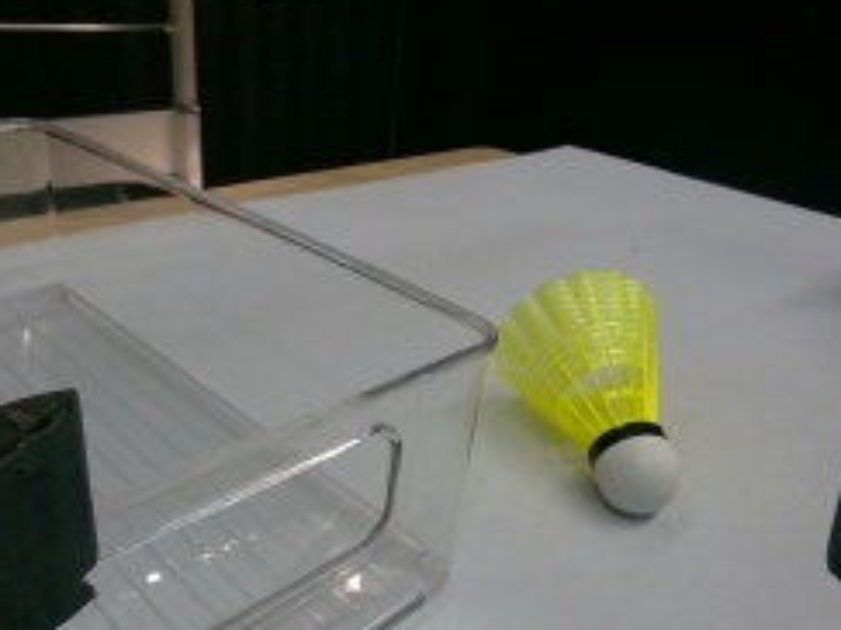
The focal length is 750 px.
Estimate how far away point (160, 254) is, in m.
0.283
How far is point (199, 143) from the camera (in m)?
1.870
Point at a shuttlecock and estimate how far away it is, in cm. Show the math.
Location: (576, 368)
Edges: (537, 290), (674, 450)
Apparent size = √((674 − 537)² + (450 − 290)²) = 211 px
Actual size ≈ 7.5 cm
Depth = focal length × actual size ÷ apparent size = 750 × 7.5 ÷ 211 = 26.7 cm
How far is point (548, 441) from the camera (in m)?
0.281
